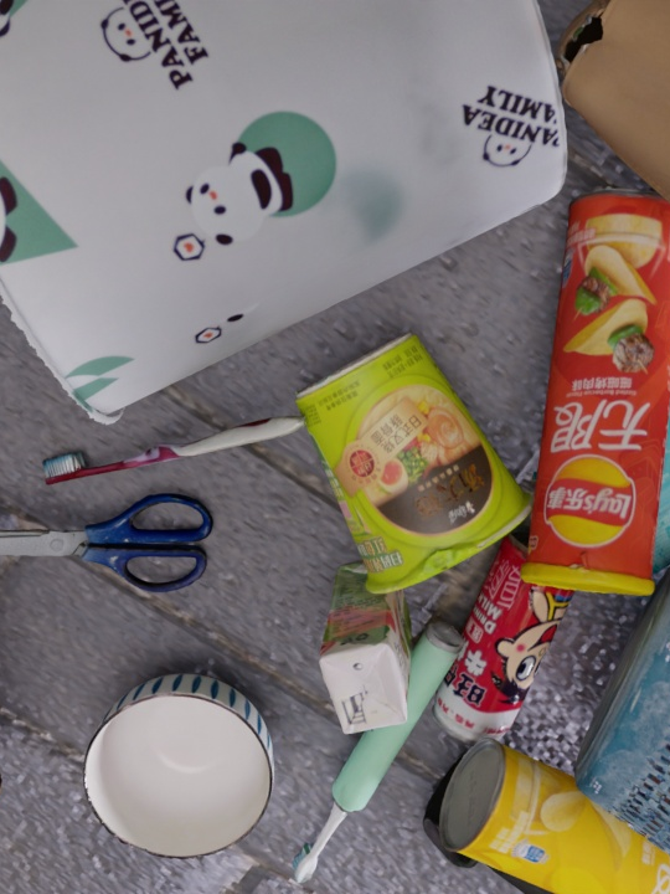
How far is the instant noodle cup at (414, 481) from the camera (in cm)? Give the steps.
Edge pixels: (353, 362), (461, 561)
Actual size ~ 13.1 cm
Size in pixels = sqrt((461 - 353)**2 + (561 - 362)**2) = 226 px
Focal length ~ 1140 px
Distance = focal length * actual size / size in pixels = 1140 * 13.1 / 226 = 66.1 cm
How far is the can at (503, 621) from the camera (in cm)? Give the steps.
Edge pixels: (525, 527), (438, 721)
Actual size ~ 13.3 cm
Size in pixels = sqrt((525 - 438)**2 + (721 - 527)**2) = 213 px
Distance = focal length * actual size / size in pixels = 1140 * 13.3 / 213 = 71.2 cm
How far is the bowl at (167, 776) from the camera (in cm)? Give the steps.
Edge pixels: (83, 767), (273, 767)
Actual size ~ 12.1 cm
Size in pixels = 273 - 83 = 190 px
Distance = focal length * actual size / size in pixels = 1140 * 12.1 / 190 = 72.6 cm
